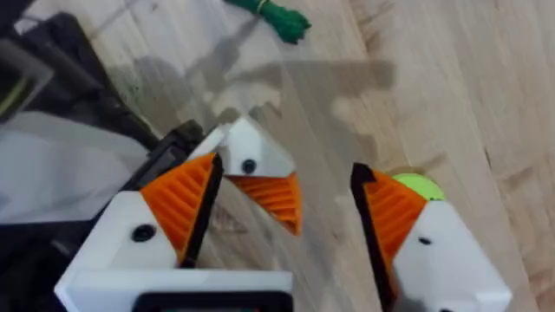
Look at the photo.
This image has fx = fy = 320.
Prompt: Depth estimate for the point at (x=36, y=119), please. A rough figure will do. Reply in plain English.
Response: The z-distance from the camera to the point at (x=36, y=119) is 6 inches.

Prompt: From where this photo was taken, how far away is the point at (x=369, y=39)? A rough figure will do. Reply in plain English.
Response: The distance between the lens and the point at (x=369, y=39) is 14 inches.

Prompt: I'd like the distance from the camera to the vegetable at (x=277, y=14). A rough figure will do. Reply in plain English.
Response: The camera is separated from the vegetable at (x=277, y=14) by 13 inches.

Prompt: What's the straight distance from the vegetable at (x=277, y=14) over to the point at (x=369, y=39)? A rough figure will do. Reply in plain English.
Response: The straight-line distance between the vegetable at (x=277, y=14) and the point at (x=369, y=39) is 4 inches.

Prompt: distance camera the point at (x=352, y=35)
A rough figure will do. Reply in plain English.
Response: In this image, the depth of the point at (x=352, y=35) is roughly 14 inches.

Prompt: Do you think the point at (x=4, y=147) or the point at (x=206, y=44) is closer to the camera? Reply in plain English.
Response: Of the point at (x=4, y=147) and the point at (x=206, y=44), the lower depth value goes to the point at (x=4, y=147).

Prompt: Find the distance between the point at (x=316, y=34) and the point at (x=4, y=147). A rough figure will do. Reply in plain English.
Response: Between the point at (x=316, y=34) and the point at (x=4, y=147), the distance is 12 inches.

